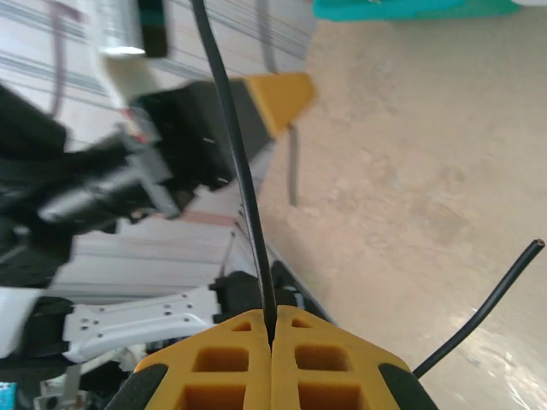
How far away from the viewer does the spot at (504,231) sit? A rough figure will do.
About 31 cm
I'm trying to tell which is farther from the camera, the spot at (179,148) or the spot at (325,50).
The spot at (325,50)
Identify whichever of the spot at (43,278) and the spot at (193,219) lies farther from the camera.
The spot at (193,219)
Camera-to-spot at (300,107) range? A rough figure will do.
About 19 cm
